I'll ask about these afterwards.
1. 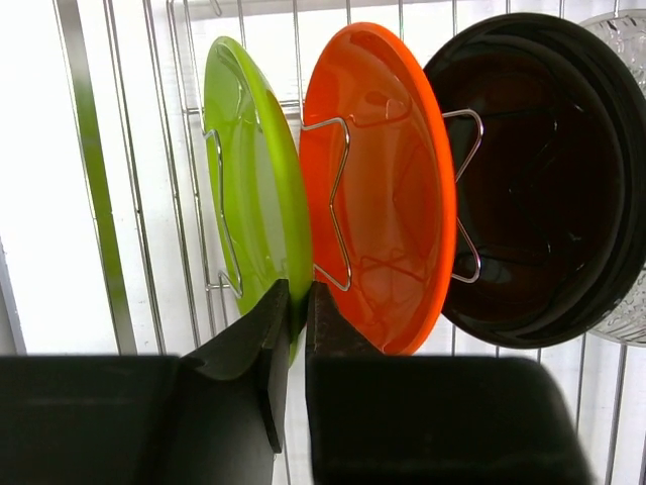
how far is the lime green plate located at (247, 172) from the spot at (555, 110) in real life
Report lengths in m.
0.130
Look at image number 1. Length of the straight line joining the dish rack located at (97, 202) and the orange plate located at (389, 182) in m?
0.206
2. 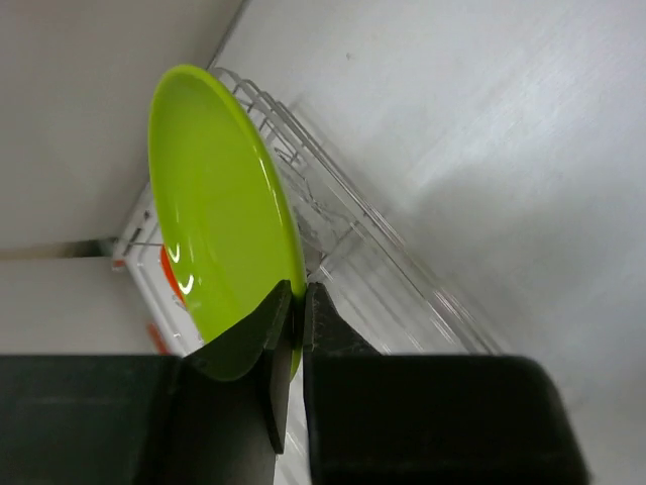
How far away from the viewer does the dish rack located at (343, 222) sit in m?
0.442
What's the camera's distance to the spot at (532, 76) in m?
0.322
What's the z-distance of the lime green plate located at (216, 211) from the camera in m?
0.206
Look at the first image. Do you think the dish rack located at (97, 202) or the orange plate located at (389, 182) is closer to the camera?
orange plate
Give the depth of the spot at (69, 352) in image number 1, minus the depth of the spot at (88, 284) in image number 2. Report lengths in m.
-0.371
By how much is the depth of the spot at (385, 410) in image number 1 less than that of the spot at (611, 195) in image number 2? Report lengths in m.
0.268
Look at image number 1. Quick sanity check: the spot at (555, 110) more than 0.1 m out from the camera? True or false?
True.
